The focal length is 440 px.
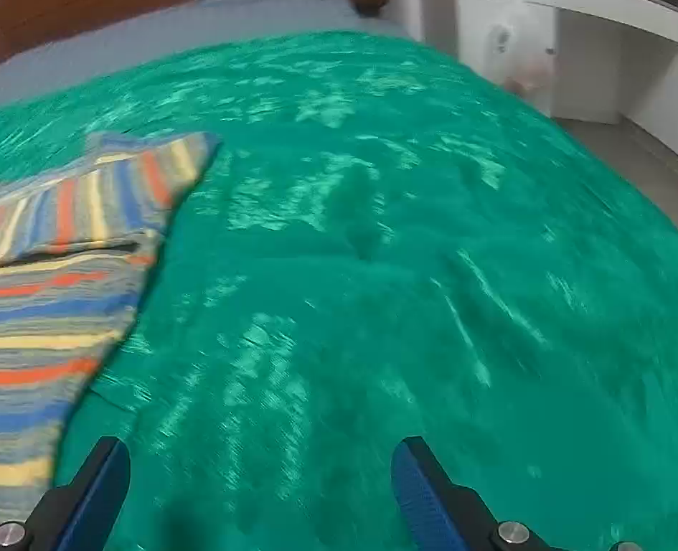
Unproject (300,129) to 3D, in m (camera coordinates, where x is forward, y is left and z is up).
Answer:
(0.383, 0.031, 0.132)

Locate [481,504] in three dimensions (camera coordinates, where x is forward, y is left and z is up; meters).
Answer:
(0.082, -0.032, -0.047)

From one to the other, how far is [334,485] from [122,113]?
1.871 ft

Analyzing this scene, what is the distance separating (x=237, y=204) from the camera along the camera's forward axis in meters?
0.28

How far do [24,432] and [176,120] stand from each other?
1.309 feet

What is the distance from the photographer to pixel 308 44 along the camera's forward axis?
0.75 m

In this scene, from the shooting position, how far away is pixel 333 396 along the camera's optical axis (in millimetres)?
162

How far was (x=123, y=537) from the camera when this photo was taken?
11.4cm

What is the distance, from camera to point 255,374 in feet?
0.56

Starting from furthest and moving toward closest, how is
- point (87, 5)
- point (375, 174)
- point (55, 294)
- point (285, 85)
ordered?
1. point (87, 5)
2. point (285, 85)
3. point (375, 174)
4. point (55, 294)

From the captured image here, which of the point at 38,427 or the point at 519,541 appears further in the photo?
the point at 38,427

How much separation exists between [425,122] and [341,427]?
294 millimetres

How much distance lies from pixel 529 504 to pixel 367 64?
1.802 ft

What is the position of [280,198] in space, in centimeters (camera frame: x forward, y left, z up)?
(28.5, 3.7, 5.1)

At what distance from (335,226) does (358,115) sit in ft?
0.62

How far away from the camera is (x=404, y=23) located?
167.9 cm

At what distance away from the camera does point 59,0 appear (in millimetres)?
1299

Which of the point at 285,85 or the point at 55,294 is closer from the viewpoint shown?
the point at 55,294

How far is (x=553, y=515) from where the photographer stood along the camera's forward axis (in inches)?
4.63

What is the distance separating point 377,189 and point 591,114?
2283 millimetres

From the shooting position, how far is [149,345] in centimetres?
18.5

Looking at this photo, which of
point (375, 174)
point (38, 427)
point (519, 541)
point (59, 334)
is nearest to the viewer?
point (519, 541)

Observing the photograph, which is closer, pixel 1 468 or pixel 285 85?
pixel 1 468
